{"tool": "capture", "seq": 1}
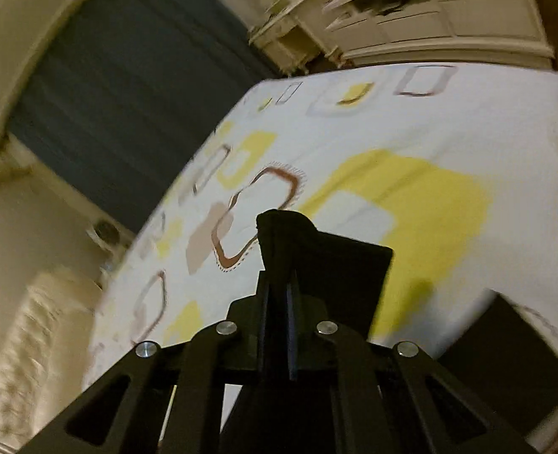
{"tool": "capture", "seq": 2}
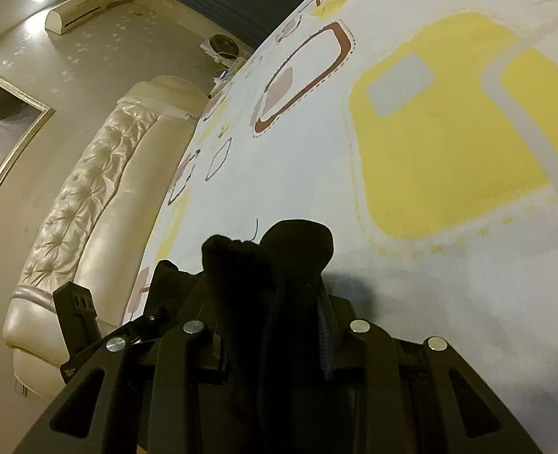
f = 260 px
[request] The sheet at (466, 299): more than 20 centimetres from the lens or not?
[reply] Nope.
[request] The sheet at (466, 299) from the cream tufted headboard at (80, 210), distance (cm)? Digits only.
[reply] 135.7
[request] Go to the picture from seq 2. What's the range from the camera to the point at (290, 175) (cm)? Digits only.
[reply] 26.9
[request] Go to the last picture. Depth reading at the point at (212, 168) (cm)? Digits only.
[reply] 61.3
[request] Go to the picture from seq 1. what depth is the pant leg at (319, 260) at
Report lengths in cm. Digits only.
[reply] 14.3
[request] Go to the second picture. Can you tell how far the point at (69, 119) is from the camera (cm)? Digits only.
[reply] 118.7
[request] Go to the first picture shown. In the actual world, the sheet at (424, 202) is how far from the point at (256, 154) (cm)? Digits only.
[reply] 48.0
